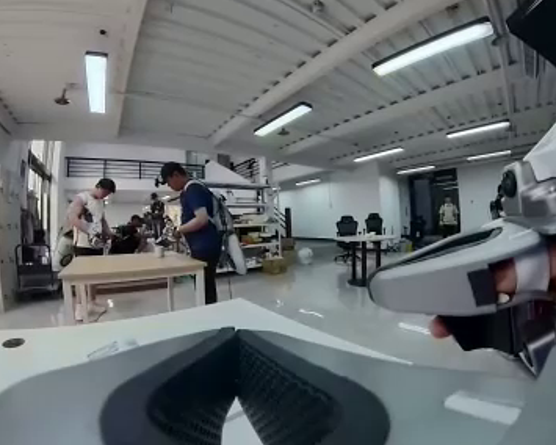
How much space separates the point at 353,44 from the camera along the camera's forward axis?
6.701ft

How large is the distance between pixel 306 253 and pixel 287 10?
188.78 inches

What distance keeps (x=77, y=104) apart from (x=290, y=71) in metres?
3.12

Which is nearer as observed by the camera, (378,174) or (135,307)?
(135,307)

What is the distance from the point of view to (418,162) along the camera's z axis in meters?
5.77

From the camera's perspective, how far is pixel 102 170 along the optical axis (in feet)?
14.90

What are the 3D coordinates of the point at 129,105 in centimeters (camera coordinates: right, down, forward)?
(-221.6, -181.6, 292.8)

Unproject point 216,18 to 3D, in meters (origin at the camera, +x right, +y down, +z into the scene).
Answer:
(-0.475, -1.858, 1.681)

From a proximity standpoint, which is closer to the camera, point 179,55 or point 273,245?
point 179,55

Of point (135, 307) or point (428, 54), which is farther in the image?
point (135, 307)

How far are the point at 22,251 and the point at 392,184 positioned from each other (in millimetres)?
7966

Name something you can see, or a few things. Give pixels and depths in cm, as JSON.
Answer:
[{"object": "wooden table", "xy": [133, 270], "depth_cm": 136.7}]

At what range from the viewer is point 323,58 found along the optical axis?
7.649 ft

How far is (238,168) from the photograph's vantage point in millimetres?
6143

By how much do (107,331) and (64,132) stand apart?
446.8 centimetres

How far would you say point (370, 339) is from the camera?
2020 mm

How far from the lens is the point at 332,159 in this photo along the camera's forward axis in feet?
19.05

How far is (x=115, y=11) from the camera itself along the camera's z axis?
1.29m
